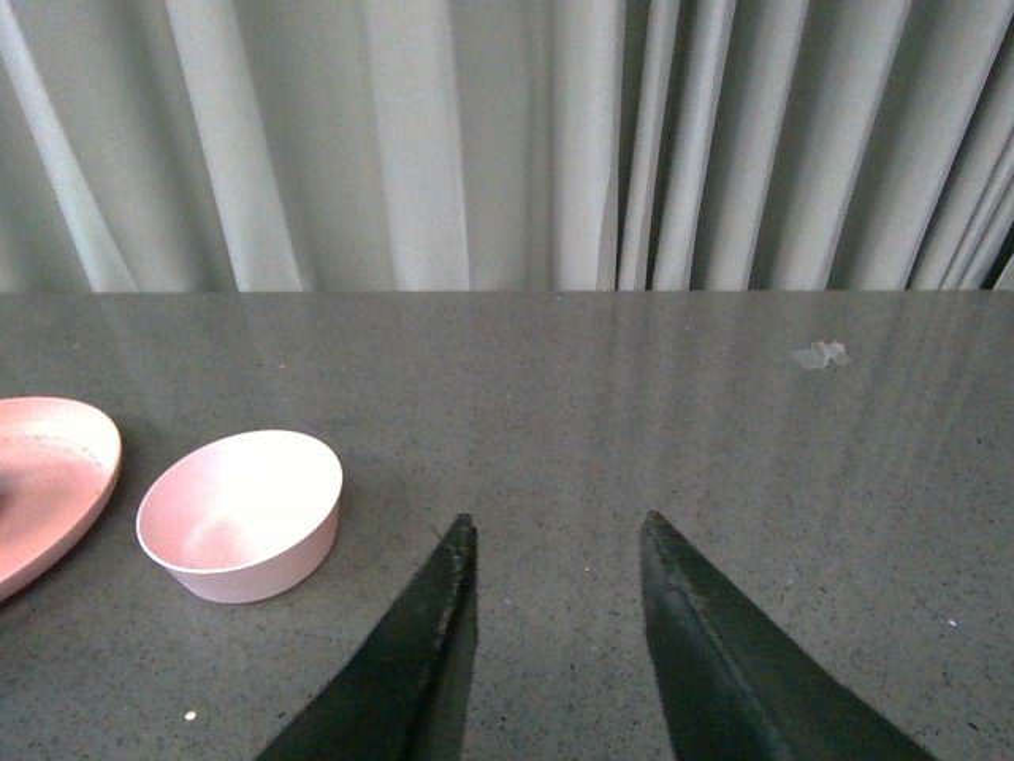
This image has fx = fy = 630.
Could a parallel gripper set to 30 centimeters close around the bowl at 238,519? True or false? true
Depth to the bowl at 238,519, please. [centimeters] 41.3 centimeters, roughly.
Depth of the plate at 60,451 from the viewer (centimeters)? Around 47.3 centimeters.
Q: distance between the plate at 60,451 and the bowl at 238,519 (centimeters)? Around 17.6 centimeters.
